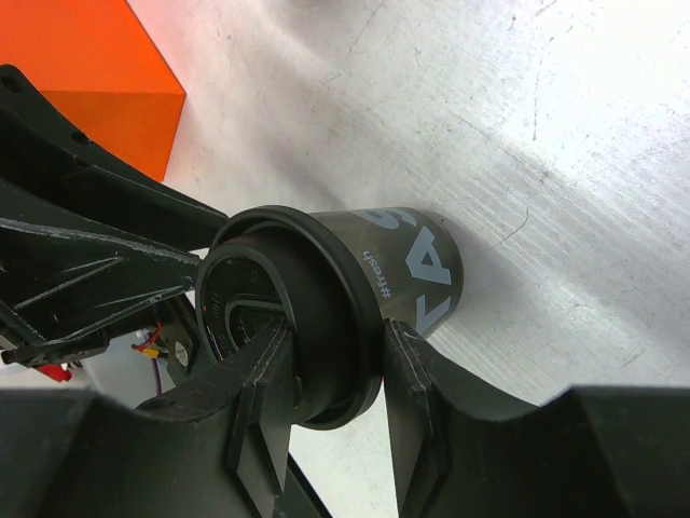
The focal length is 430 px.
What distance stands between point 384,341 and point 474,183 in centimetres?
10.0

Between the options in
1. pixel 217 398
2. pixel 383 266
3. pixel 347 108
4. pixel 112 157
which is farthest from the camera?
pixel 347 108

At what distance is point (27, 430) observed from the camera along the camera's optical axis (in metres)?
0.031

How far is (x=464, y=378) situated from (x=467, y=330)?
13.4 centimetres

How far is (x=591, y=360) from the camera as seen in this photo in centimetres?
17.7

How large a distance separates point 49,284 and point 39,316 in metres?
0.015

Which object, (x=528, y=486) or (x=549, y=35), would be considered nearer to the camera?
(x=528, y=486)

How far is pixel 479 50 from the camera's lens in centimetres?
18.2

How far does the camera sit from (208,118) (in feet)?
1.138

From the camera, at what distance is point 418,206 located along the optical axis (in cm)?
22.2

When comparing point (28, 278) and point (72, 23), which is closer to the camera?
point (28, 278)

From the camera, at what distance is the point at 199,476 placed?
54 millimetres

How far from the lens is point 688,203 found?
143 millimetres

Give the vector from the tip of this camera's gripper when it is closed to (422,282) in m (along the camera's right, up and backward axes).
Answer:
(0.036, 0.009, -0.026)

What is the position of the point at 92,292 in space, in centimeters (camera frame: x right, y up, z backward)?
(-10.9, -1.5, -18.3)

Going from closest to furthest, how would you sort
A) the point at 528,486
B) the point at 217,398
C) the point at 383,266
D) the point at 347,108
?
the point at 528,486, the point at 217,398, the point at 383,266, the point at 347,108

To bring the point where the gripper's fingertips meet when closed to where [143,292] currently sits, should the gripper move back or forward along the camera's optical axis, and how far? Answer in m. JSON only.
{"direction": "forward", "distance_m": 0.033}

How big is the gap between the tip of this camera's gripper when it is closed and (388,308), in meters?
0.021

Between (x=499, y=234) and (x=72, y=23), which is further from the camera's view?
(x=72, y=23)

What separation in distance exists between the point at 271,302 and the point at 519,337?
0.396 feet

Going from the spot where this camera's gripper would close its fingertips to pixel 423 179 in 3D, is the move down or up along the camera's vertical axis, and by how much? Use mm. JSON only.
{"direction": "up", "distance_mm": 58}

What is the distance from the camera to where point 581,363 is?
180 millimetres

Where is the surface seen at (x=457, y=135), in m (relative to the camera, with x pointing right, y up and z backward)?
(0.054, 0.057, -0.198)

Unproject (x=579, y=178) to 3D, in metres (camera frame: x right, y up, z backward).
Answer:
(0.093, 0.031, -0.165)

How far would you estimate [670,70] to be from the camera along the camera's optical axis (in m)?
0.139

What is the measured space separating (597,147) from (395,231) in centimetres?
8.3

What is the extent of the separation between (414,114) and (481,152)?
0.041 metres
